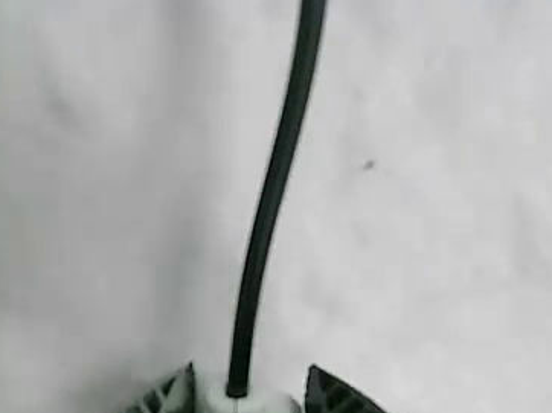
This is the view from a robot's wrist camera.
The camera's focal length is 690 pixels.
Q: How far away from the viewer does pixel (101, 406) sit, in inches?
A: 6 inches
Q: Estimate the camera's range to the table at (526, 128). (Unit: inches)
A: 5 inches
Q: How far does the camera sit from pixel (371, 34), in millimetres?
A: 124 millimetres
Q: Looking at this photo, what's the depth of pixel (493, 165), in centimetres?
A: 13 centimetres
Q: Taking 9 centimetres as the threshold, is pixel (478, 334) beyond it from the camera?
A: Yes
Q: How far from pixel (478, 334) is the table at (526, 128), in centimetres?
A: 4 centimetres
